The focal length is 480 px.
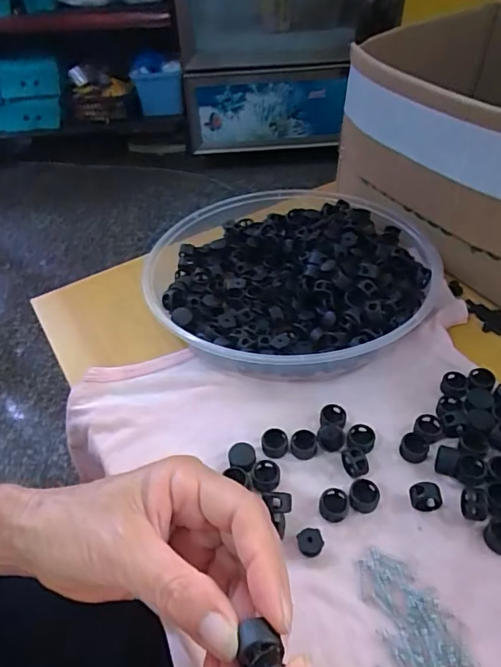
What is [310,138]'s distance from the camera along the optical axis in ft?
5.127

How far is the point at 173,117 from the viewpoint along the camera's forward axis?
5.323 feet

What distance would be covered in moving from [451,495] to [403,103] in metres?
0.284

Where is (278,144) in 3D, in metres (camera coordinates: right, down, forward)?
(0.092, -0.634, 1.593)

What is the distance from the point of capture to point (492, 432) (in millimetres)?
294

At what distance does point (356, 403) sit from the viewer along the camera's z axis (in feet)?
1.072

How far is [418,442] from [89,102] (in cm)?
169.1

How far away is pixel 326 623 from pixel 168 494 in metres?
0.106

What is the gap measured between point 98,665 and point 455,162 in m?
0.457

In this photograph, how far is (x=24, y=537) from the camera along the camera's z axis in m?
0.219

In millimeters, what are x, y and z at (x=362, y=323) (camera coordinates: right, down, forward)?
(79, -7, 335)

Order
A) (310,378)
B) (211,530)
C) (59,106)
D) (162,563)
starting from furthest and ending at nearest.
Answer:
1. (59,106)
2. (310,378)
3. (211,530)
4. (162,563)

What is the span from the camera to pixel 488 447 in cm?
29.1

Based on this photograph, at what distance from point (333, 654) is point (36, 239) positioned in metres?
1.526

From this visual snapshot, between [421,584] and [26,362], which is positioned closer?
[421,584]

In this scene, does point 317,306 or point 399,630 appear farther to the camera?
point 317,306

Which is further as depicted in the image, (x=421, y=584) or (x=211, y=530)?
(x=421, y=584)

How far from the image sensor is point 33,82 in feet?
5.137

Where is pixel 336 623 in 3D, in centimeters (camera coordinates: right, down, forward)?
(4.3, 14.4, 23.7)

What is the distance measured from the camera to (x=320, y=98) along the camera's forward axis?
1.455 metres

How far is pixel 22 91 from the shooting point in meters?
1.585

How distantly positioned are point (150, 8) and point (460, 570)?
1.679 m

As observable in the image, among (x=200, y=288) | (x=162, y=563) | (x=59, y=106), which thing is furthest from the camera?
(x=59, y=106)
